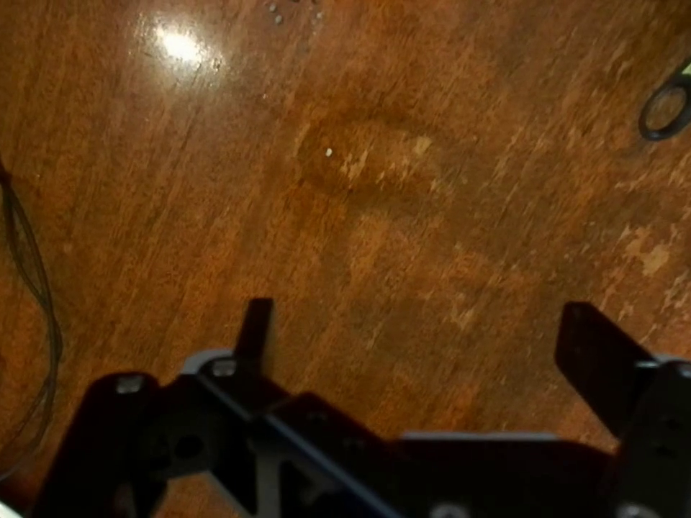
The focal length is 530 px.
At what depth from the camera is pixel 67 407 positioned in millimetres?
332

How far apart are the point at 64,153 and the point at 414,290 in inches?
8.59

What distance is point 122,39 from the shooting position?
27.6cm

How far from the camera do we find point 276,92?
28.8 centimetres

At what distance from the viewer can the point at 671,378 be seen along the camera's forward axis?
0.384 ft

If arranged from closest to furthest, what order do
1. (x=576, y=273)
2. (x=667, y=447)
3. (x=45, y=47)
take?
1. (x=667, y=447)
2. (x=45, y=47)
3. (x=576, y=273)

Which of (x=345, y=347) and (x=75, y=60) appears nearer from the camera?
(x=75, y=60)

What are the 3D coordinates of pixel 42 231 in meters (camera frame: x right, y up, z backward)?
(-0.179, 0.016, -0.302)

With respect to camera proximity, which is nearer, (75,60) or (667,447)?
(667,447)

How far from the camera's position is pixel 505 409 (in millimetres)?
349

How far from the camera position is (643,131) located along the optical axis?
0.993ft

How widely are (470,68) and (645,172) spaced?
117mm

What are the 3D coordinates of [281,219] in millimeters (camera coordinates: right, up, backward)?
(-38, 23, -308)

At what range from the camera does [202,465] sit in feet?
0.38

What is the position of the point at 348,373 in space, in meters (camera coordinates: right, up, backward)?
(0.001, -0.073, -0.337)

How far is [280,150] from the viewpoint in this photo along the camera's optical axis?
297 millimetres

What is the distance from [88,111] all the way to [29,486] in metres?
0.25

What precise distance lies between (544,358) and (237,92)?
24.6 cm

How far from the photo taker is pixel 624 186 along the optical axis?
1.022ft

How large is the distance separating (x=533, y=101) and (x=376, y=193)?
9.9 centimetres

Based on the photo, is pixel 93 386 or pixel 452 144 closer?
pixel 93 386

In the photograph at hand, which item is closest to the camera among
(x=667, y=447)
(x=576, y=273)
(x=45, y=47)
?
(x=667, y=447)

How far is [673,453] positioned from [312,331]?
25.2 cm
